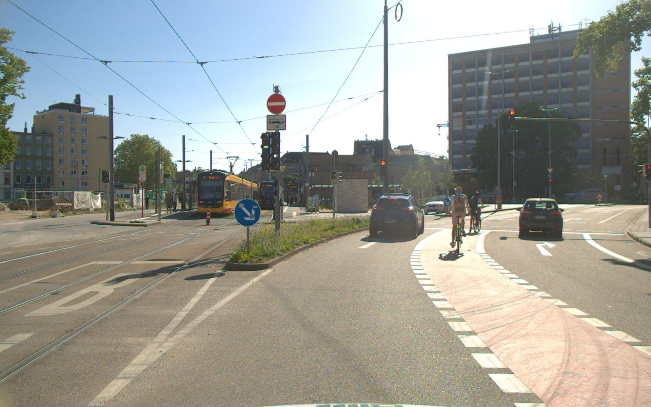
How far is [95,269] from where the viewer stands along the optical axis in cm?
1163

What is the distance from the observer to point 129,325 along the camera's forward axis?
6658 mm

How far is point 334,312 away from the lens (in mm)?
7502

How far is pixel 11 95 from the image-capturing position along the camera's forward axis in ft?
208

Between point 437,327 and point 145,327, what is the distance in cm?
351

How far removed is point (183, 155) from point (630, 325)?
50543mm

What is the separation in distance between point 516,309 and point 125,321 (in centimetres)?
529

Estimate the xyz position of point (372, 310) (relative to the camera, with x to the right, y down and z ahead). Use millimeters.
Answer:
(578, 1468, 7675)

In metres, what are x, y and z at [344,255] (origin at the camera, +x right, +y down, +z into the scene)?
(0.37, 1.37, 14.23)

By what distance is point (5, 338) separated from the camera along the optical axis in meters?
6.04

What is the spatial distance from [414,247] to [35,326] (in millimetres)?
11992

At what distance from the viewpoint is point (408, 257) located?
551 inches

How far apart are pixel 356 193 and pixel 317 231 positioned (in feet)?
96.5

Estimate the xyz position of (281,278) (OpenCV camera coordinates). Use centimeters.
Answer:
(-93, 141, 1032)

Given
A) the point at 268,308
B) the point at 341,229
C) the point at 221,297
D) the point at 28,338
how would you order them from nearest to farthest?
the point at 28,338 → the point at 268,308 → the point at 221,297 → the point at 341,229

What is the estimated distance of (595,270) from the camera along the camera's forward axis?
12.2 metres

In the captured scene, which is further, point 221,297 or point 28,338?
point 221,297

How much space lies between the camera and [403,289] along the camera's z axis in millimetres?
9305

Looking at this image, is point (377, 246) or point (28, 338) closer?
point (28, 338)

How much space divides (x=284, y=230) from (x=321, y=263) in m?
6.61

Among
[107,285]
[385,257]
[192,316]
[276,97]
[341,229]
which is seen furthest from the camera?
[341,229]

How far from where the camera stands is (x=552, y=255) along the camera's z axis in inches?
594

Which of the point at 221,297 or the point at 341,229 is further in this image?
the point at 341,229
